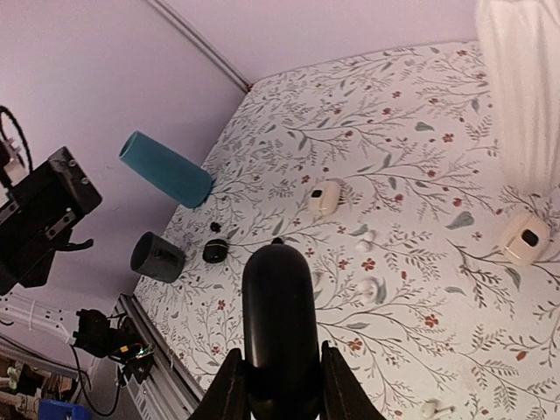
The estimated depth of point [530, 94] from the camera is 15.1 cm.
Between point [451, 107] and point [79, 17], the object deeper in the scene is point [79, 17].
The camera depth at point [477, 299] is 24.1 cm.
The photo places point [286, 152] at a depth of 56.1 cm.
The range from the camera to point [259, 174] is 58.2 cm.
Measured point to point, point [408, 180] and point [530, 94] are 21.7 cm apart.
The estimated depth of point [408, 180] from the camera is 36.2 cm.
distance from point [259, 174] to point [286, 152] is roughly 6.9 cm
